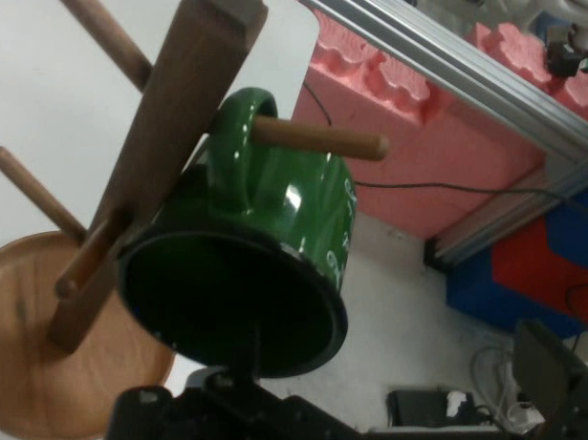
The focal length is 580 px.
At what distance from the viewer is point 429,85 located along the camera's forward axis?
113.4 cm

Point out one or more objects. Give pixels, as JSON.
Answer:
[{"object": "peg", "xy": [316, 137]}, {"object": "slanted post", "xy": [167, 117]}]

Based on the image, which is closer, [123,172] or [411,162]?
[123,172]

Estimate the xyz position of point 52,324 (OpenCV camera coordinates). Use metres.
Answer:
(-0.159, 0.070, 0.384)

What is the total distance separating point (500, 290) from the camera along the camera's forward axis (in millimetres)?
1276

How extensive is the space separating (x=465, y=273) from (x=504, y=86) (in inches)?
19.79

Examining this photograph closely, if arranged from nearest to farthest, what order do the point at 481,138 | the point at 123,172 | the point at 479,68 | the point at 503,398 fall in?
the point at 123,172 → the point at 479,68 → the point at 481,138 → the point at 503,398

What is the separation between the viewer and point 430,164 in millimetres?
1217

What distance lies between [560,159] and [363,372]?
56.0cm

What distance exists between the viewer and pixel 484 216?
49.89 inches

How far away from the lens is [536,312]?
1.31 m

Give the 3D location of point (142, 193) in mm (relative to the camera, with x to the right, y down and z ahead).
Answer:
(-63, -11, 240)

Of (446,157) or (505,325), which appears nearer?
(446,157)

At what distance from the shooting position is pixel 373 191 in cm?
132.0

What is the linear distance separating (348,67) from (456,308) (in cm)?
63.6

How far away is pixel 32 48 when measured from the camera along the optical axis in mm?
521

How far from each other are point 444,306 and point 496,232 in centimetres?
21.9

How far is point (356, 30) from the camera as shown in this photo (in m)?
0.95
